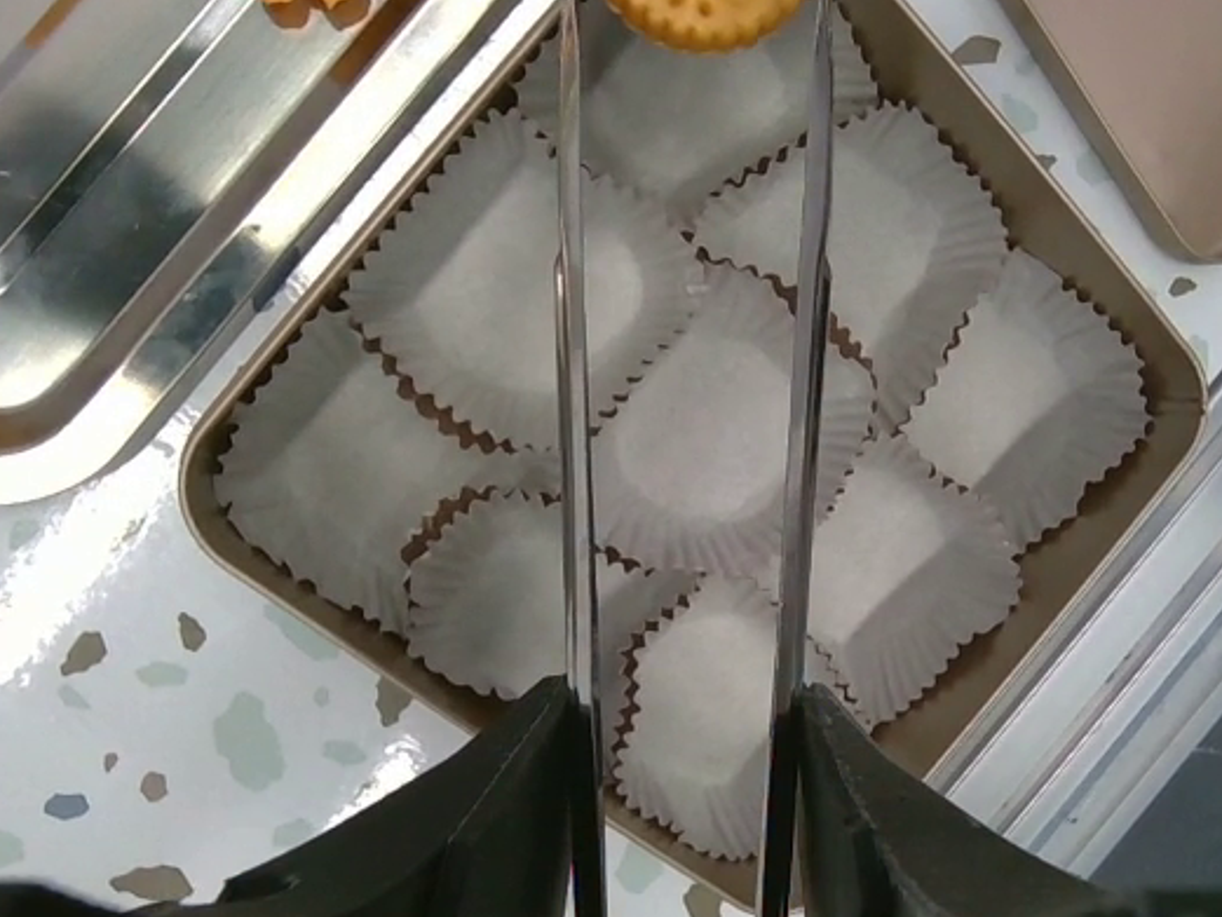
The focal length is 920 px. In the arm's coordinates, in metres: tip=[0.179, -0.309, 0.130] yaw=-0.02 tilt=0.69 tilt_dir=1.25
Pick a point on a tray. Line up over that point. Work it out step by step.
Tray: pixel (915, 69)
Spot straight below the gripper: (613, 576)
Error right in the picture ≈ 0.071 m
Error up in the picture ≈ 0.121 m
Picture right, in the arm's axes = (cos(yaw), sin(yaw)) = (cos(-0.02), sin(-0.02)) = (1.000, -0.020)
Picture up, in the arm's axes = (-sin(yaw), cos(yaw)) = (0.020, 1.000)
Move = error right × picture right + error up × picture up = 0.071 × (1.000, -0.020) + 0.121 × (0.020, 1.000) = (0.073, 0.120) m
Target = tip + move = (0.179, -0.309) + (0.073, 0.120) = (0.252, -0.189) m
Length of the move = √(0.073² + 0.120²) = 0.140 m
Lined up before moving (within 0.02 m)? 0.140 ≥ 0.02, so no
